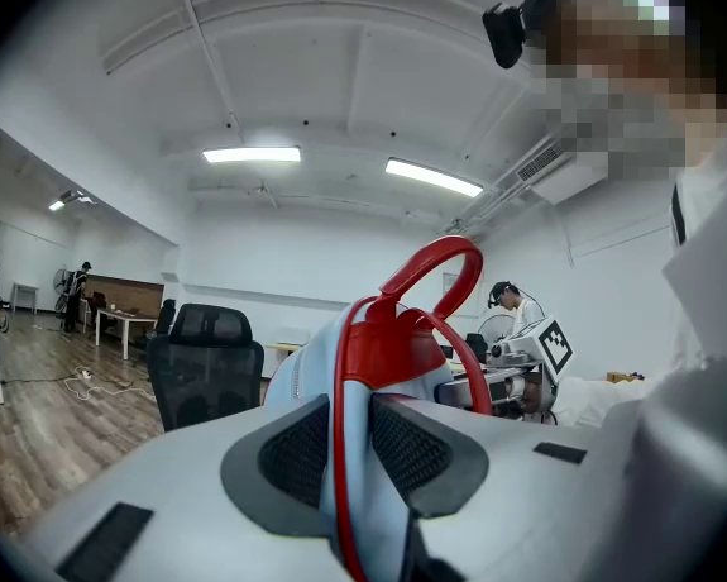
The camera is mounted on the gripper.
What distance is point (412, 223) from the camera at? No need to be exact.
around 3.5 metres

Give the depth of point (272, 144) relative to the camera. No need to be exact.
around 2.1 metres

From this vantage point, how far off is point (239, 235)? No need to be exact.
around 3.0 metres

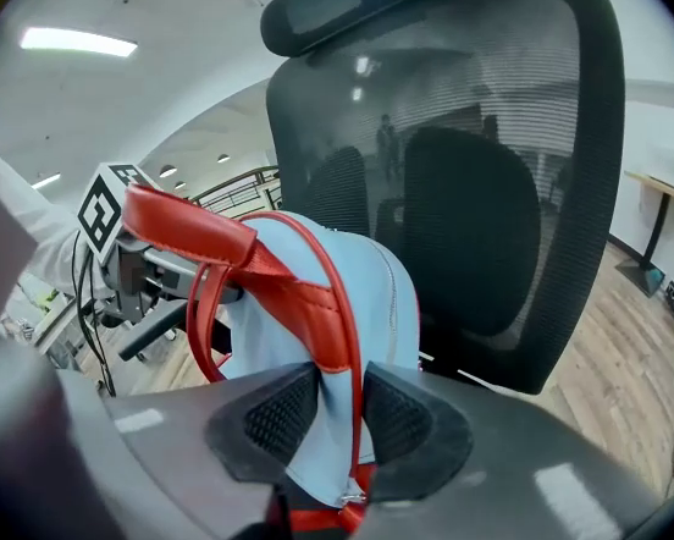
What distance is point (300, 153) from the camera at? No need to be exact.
around 0.3 metres

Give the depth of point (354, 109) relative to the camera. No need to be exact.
around 0.2 metres

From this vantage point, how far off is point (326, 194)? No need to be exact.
around 0.3 metres

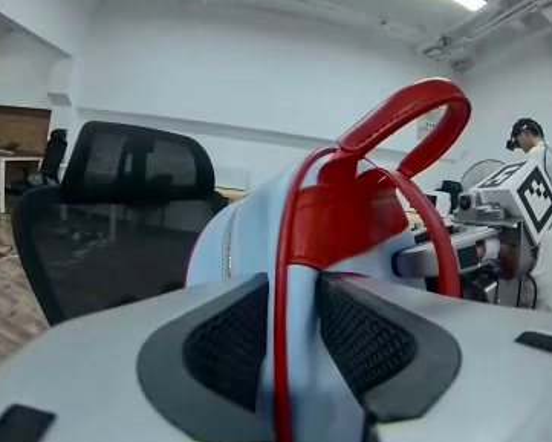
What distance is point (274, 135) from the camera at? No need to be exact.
around 2.7 metres

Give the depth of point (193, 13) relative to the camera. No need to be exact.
around 2.1 metres

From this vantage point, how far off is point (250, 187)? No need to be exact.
around 2.9 metres

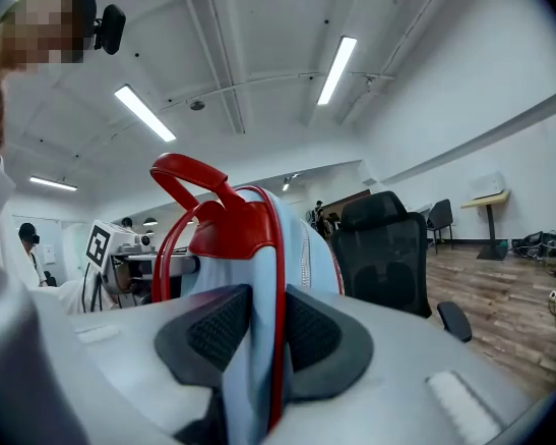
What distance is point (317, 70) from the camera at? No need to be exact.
around 1.9 metres

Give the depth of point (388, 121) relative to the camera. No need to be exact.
around 2.4 metres

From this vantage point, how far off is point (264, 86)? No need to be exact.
around 2.1 metres

